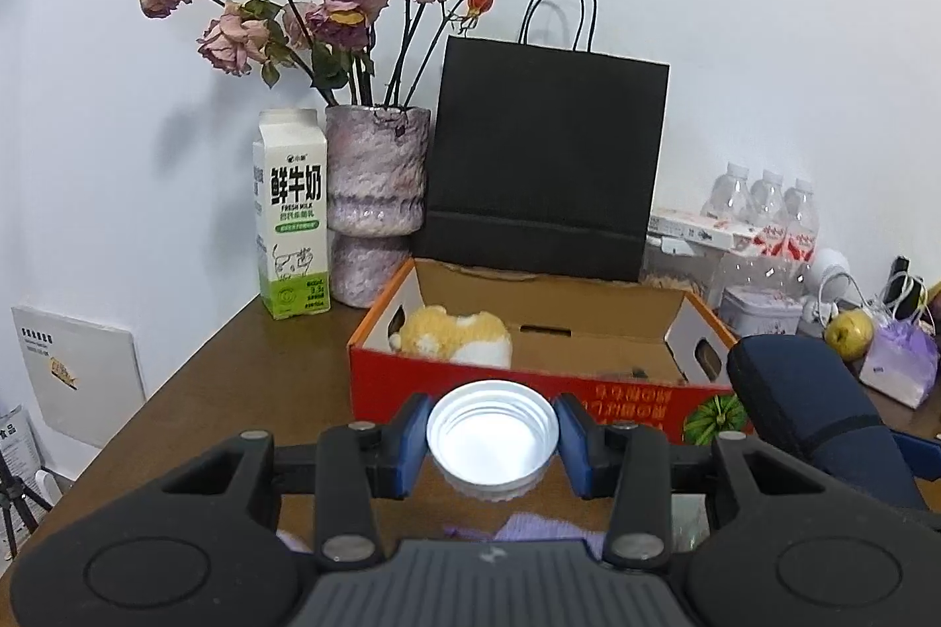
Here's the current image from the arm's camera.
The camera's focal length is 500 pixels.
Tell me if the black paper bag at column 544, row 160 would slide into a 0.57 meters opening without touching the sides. Yes.
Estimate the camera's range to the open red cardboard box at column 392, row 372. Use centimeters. The open red cardboard box at column 392, row 372 sits about 34.5 centimeters away.
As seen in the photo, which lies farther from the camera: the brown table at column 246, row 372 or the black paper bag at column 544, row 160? The black paper bag is further.
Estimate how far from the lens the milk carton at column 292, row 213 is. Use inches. That's 19.7 inches.
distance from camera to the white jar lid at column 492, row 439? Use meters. I'd estimate 0.126 meters.
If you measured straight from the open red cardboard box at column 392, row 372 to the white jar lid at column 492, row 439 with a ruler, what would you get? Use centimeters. Approximately 23.2 centimeters.
